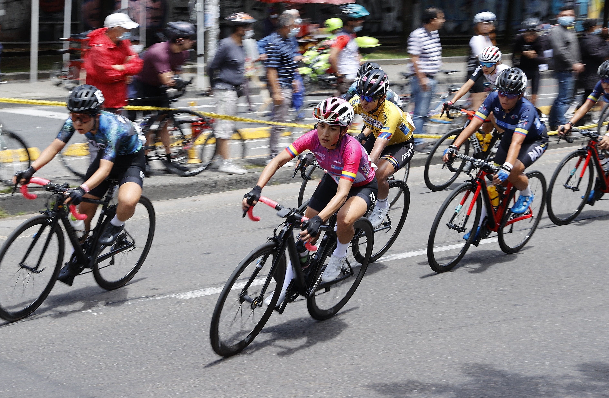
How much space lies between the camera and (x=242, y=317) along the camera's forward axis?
955 centimetres

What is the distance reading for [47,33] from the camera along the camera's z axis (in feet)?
144

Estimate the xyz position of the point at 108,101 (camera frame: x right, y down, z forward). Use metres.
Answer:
(-2.56, -1.27, 17.50)

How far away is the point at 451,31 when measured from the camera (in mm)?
59369

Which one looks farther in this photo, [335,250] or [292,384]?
[335,250]

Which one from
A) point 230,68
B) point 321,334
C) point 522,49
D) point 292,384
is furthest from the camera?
point 522,49

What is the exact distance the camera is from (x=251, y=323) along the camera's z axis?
385 inches

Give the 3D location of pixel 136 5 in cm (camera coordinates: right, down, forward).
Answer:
(-425, -491, 3399)

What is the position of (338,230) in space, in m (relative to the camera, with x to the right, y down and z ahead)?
(0.27, 0.24, 10.57)

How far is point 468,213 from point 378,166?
1.20 m

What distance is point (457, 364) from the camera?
943 cm

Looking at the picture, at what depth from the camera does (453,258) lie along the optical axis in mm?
13477

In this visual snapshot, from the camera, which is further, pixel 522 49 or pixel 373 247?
pixel 522 49

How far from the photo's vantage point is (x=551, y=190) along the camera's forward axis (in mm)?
15868

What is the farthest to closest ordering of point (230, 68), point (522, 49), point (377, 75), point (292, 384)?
point (522, 49) → point (230, 68) → point (377, 75) → point (292, 384)

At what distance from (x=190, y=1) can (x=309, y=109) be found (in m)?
12.3

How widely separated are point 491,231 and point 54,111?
62.5 ft

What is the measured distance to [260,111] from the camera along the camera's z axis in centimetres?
3170

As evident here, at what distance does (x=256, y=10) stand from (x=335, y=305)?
39.0 meters

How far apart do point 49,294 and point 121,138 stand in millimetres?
1550

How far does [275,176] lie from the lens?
2092 centimetres

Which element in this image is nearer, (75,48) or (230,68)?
(230,68)

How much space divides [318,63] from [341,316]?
23.8m
